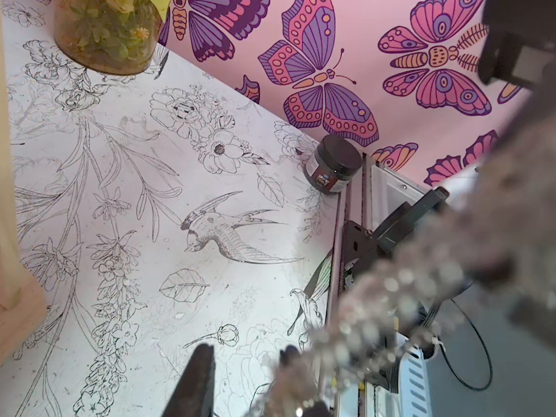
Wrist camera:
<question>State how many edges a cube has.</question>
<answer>12 edges</answer>
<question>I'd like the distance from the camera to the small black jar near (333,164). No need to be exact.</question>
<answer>roughly 49 centimetres</answer>
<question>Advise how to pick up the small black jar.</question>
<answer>Grip its sides gently, keeping it upright</answer>
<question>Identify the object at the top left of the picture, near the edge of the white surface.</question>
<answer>It is a rounded glass container with greenery and yellowish flowers in it.</answer>
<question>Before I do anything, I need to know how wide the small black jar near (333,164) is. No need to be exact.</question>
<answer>roughly 9 centimetres</answer>
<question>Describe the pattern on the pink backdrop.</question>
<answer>Large pink and purple butterflies</answer>
